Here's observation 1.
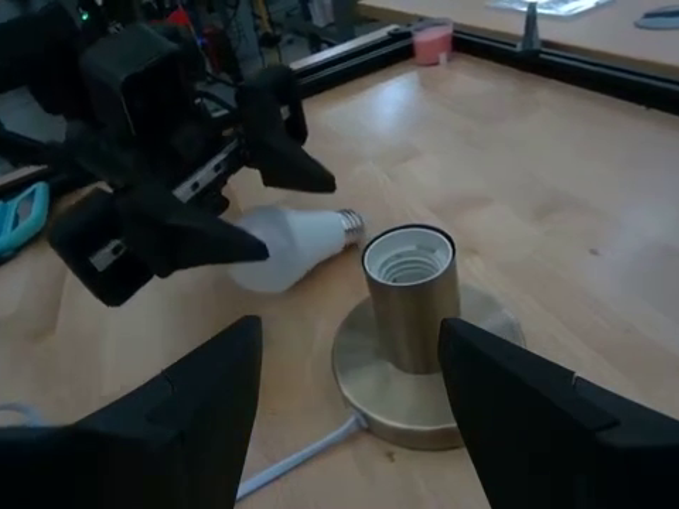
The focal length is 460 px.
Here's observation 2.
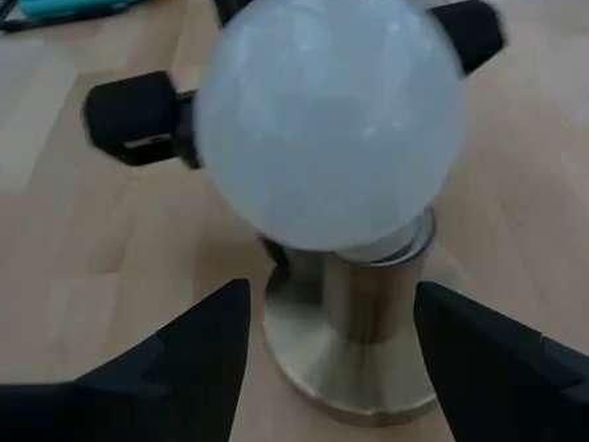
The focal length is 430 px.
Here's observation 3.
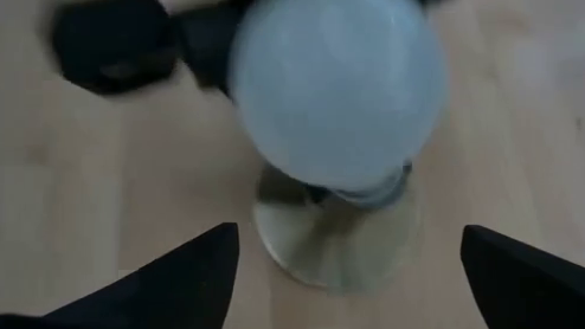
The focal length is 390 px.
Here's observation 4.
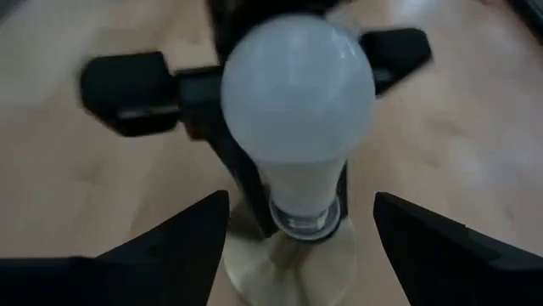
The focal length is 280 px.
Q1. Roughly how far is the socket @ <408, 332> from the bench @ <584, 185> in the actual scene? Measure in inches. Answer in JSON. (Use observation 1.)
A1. {"estimate_in": 8.1}

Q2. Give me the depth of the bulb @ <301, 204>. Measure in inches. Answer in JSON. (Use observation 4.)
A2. {"estimate_in": 4.8}

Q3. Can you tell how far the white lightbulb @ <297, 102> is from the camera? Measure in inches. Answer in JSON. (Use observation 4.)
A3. {"estimate_in": 3.3}

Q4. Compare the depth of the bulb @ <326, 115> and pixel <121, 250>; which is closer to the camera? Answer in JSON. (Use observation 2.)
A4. {"estimate": "bulb @ <326, 115>"}

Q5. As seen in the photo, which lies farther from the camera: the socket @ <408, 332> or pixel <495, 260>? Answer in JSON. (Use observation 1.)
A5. {"estimate": "pixel <495, 260>"}

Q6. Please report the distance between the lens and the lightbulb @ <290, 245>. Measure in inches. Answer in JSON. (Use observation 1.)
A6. {"estimate_in": 11.4}

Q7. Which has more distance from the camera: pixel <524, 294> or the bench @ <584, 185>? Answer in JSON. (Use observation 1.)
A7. {"estimate": "bench @ <584, 185>"}

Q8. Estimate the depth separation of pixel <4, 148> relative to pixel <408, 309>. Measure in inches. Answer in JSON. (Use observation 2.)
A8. {"estimate_in": 5.6}

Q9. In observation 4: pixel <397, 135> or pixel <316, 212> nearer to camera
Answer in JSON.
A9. {"estimate": "pixel <316, 212>"}

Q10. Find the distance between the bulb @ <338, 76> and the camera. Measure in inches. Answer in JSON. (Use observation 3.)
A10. {"estimate_in": 3.8}

